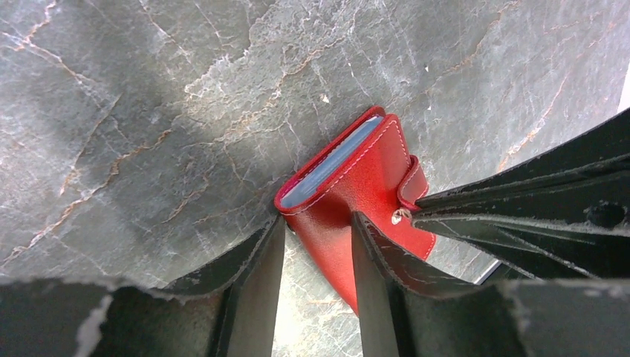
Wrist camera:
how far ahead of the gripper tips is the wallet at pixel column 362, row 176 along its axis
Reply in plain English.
About 1.7 cm.
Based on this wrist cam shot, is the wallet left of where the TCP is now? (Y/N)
N.
